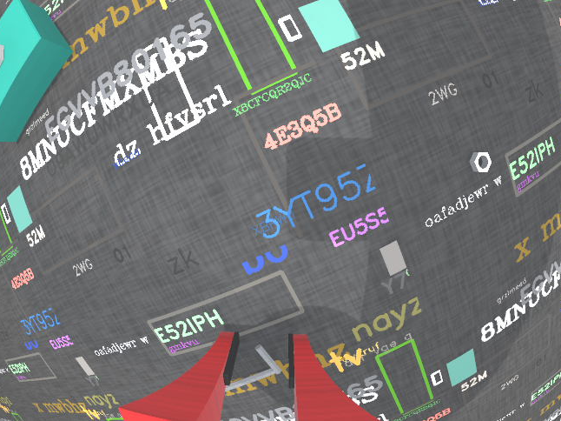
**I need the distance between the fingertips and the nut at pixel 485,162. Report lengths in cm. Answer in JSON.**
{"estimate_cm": 13.9}

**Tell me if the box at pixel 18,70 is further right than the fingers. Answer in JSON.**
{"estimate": false}

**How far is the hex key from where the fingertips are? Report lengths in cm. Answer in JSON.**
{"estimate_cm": 3.0}

